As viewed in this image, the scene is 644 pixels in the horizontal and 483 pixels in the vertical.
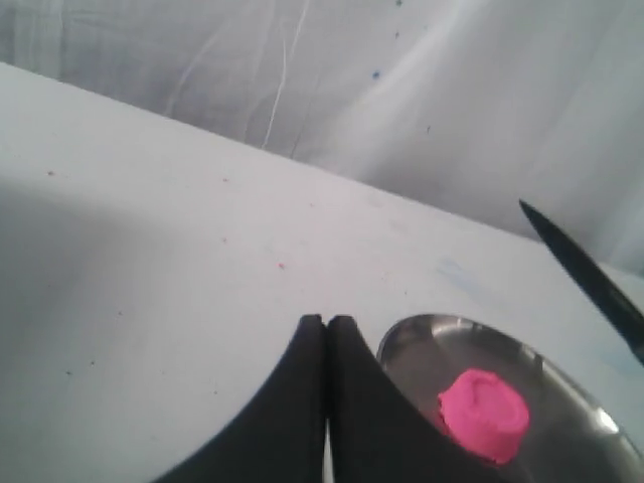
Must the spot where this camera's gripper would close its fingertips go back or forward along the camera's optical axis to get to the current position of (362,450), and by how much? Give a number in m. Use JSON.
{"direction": "back", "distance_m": 0.054}

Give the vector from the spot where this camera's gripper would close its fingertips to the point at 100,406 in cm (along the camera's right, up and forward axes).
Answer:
(-13.4, -8.0, 18.1)

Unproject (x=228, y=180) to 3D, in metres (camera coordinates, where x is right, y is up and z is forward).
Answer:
(-0.116, 0.049, 0.626)

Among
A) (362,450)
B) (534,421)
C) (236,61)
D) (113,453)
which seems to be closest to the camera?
(362,450)

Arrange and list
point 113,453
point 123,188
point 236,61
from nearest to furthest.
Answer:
point 113,453 < point 123,188 < point 236,61

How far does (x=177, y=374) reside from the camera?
34.0 cm

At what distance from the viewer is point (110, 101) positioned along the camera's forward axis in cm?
70.8

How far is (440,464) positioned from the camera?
62 millimetres

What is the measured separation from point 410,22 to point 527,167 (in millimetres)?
325

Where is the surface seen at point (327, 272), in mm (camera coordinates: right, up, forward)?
(7, -56, 523)

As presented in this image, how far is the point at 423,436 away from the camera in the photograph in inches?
2.75

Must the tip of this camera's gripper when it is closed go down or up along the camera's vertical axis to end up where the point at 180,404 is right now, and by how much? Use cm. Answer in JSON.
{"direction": "down", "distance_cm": 8.7}

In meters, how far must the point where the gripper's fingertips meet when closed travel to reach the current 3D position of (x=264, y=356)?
0.278

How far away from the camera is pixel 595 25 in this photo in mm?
740

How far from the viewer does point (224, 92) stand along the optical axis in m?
0.773

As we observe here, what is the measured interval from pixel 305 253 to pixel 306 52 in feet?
1.158

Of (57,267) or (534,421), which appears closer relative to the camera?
(57,267)

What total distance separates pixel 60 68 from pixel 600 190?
3.001 feet

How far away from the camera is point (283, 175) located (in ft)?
2.337

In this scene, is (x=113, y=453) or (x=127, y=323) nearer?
(x=113, y=453)

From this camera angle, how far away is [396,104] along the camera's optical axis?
78.8 cm

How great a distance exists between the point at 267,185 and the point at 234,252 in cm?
18.4

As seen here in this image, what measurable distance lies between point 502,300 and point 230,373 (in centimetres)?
39.8

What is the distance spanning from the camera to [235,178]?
0.640m

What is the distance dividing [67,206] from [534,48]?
2.209ft

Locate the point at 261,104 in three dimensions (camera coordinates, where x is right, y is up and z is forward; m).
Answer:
(-0.094, 0.181, 0.782)

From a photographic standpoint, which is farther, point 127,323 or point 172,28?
point 172,28
